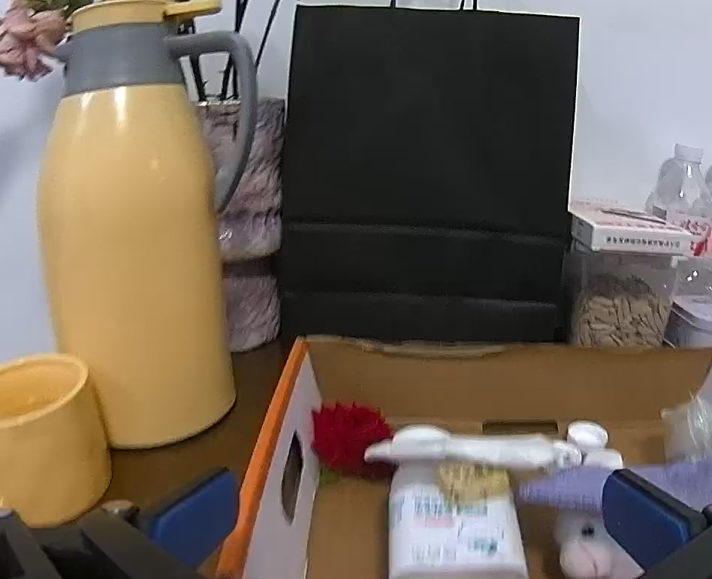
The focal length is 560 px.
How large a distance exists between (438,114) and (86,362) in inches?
13.73

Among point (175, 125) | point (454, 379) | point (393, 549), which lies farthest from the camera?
point (454, 379)

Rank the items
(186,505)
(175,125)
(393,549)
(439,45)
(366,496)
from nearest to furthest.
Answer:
1. (186,505)
2. (393,549)
3. (366,496)
4. (175,125)
5. (439,45)

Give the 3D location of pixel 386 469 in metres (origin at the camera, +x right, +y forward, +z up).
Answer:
(0.018, 0.344, -0.115)

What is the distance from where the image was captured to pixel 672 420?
0.326m

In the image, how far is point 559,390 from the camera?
39.5 centimetres

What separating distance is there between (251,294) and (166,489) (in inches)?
9.35

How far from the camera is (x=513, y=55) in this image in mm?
445

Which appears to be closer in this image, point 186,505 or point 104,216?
point 186,505

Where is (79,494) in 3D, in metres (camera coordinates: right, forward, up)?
(-0.180, 0.308, -0.125)

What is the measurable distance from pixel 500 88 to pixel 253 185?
0.236 metres

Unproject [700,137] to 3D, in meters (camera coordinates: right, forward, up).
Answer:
(0.397, 0.550, 0.191)

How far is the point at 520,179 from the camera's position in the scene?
1.554ft

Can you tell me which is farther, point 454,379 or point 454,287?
point 454,287

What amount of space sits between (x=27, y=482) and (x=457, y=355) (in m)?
0.304

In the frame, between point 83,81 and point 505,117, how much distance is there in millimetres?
342

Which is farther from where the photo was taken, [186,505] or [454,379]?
[454,379]

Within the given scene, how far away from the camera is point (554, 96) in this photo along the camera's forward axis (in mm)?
445

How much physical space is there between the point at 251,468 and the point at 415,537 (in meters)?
0.083

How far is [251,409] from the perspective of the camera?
444 mm

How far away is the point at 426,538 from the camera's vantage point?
239mm

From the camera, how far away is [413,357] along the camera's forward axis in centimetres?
39.4

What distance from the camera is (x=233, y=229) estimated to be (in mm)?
501
